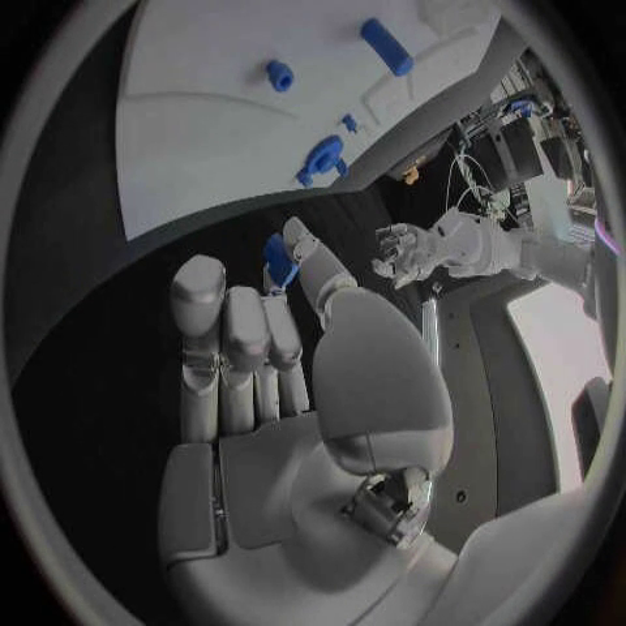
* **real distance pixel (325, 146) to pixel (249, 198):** 0.119 m
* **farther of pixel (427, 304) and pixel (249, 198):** pixel (427, 304)
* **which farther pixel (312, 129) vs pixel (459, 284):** pixel (459, 284)
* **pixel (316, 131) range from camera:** 0.161 m
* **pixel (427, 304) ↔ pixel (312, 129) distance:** 3.106 m
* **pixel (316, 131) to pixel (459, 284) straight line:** 3.170 m
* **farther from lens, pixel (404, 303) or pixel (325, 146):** pixel (404, 303)
